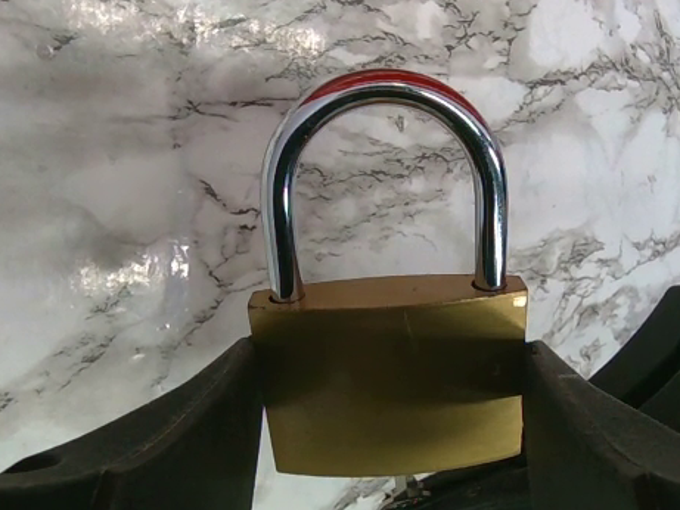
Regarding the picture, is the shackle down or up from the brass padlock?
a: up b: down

a

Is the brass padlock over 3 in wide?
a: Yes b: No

b

